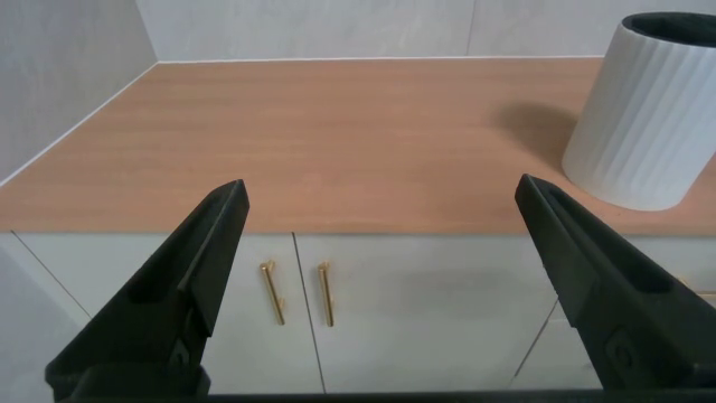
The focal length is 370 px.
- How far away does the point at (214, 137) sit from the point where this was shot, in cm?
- Roughly 63.0 centimetres.
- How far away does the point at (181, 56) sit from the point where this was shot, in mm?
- Roughly 932 millimetres.
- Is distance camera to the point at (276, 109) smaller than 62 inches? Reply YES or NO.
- YES.
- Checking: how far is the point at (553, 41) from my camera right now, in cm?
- Roughly 89.2 centimetres.
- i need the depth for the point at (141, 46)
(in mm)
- Roughly 839 millimetres.
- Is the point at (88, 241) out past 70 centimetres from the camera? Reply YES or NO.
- NO.
